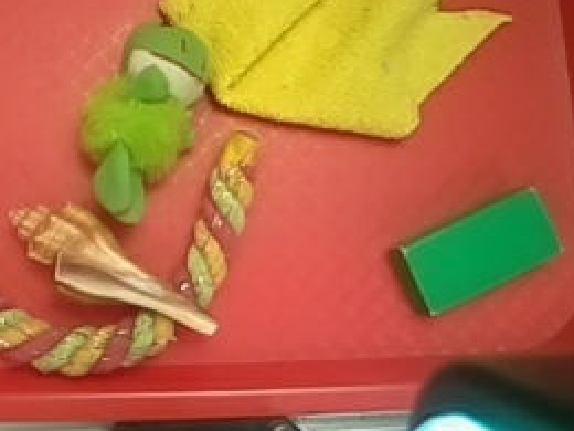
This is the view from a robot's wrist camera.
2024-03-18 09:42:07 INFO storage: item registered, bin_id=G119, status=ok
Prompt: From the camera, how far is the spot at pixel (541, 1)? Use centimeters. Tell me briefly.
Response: Maybe 33.7cm.

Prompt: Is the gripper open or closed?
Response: Can't tell from this view

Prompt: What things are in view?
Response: Green toy, yellow cloth, seashell, twisted rope, green block, red tray

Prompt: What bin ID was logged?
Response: G119

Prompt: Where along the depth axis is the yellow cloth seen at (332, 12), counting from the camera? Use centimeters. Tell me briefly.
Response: About 30.4cm from the camera.

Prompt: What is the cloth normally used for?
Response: Wiping and cleaning

